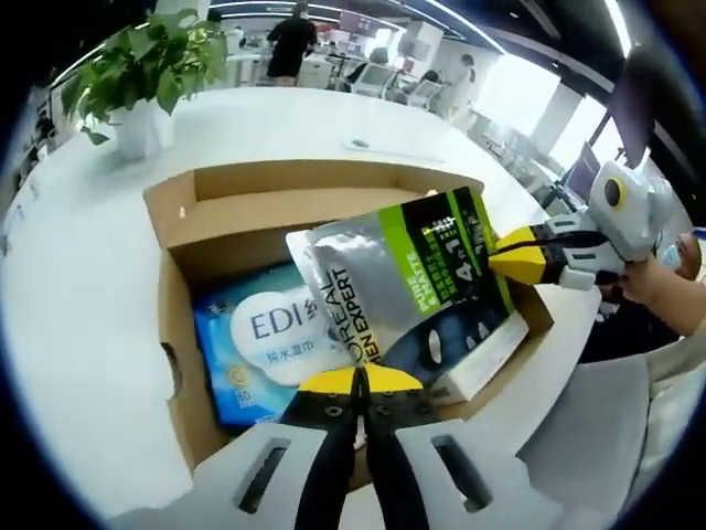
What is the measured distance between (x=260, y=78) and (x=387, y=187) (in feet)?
9.355

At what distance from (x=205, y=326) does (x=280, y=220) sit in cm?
9.5

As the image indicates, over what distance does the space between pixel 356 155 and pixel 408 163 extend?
0.120 metres

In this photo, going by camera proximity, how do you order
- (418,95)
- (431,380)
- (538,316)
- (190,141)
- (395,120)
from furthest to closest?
(418,95)
(395,120)
(190,141)
(538,316)
(431,380)

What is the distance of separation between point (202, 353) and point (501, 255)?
233 mm

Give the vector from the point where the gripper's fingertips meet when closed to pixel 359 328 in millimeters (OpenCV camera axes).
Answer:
(1, -13, 5)

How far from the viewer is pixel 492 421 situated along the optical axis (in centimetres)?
17.8

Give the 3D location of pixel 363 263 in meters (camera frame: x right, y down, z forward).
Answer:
(0.001, 0.000, 0.137)

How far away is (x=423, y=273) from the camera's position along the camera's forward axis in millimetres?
149

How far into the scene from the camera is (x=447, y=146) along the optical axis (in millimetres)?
670

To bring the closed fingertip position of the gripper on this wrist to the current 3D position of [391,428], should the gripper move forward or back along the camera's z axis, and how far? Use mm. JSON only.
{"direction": "back", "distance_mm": 68}

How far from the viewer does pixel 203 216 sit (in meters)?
0.160

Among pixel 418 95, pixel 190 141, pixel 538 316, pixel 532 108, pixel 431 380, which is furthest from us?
pixel 532 108

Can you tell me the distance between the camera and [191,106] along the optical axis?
453mm

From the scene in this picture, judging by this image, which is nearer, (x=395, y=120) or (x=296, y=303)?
(x=296, y=303)

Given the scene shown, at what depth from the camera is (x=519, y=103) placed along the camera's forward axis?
3120 millimetres

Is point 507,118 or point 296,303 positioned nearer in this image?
point 296,303

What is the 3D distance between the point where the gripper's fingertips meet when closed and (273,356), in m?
0.057

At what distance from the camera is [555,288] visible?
36.6 cm

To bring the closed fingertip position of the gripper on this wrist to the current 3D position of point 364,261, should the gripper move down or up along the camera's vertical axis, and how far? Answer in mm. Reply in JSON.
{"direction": "up", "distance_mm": 52}

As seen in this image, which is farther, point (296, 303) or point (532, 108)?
point (532, 108)

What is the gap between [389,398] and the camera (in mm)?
73

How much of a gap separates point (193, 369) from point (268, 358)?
0.169ft

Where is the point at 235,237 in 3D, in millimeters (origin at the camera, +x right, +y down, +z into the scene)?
(-80, -16, 132)

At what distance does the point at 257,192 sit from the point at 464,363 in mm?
279

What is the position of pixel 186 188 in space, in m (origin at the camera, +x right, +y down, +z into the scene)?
(-0.176, -0.076, 0.178)

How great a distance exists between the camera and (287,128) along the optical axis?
1.430 feet
